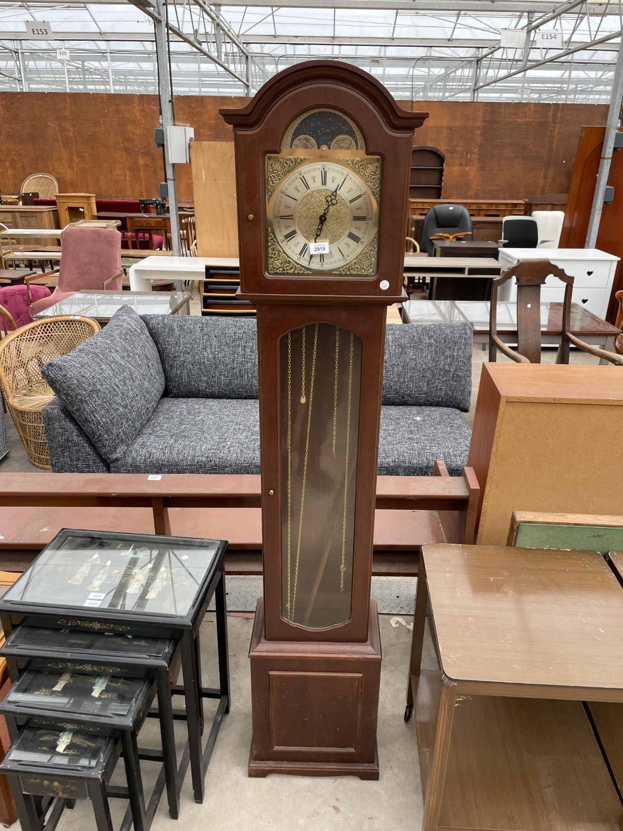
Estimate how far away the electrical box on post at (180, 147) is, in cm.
485.9
